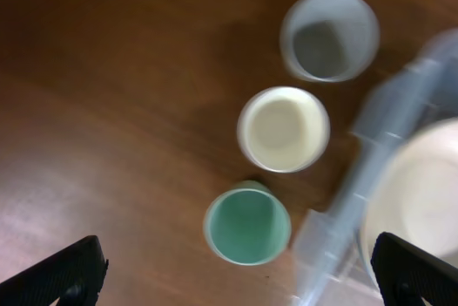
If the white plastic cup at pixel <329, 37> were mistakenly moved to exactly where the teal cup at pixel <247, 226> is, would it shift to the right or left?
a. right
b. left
b. left
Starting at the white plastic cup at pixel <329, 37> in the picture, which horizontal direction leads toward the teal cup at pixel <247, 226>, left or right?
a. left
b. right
a. left
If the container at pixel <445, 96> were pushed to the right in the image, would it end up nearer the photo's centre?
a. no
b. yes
a. no
